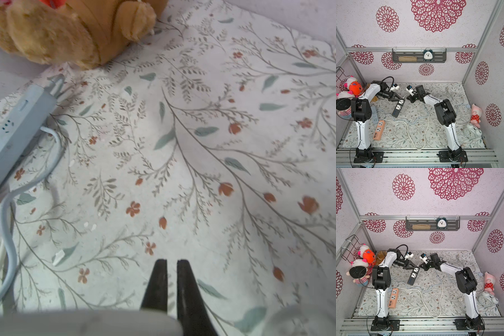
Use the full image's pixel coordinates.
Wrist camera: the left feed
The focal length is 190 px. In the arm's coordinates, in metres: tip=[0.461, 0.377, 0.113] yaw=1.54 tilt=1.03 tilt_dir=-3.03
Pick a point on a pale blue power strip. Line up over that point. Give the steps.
Pale blue power strip: pixel (6, 139)
Where the gripper would land: (196, 278)
Error right in the image ~ -0.266 m
Error up in the image ~ 0.165 m
Image right, in the arm's axes = (cos(yaw), sin(yaw)) = (cos(1.54), sin(1.54)) = (0.031, 1.000)
Image up, in the arm's axes = (-sin(yaw), cos(yaw)) = (-1.000, 0.031)
Move = error right * image right + error up * image up = -0.266 * (0.031, 1.000) + 0.165 * (-1.000, 0.031) = (-0.173, -0.261) m
Goal = tip + move = (0.461, 0.377) + (-0.173, -0.261) = (0.288, 0.116) m
Length of the move = sqrt((-0.173)**2 + (-0.261)**2) = 0.313 m
Lined up before the move (within 0.02 m)? 0.313 >= 0.02, so no
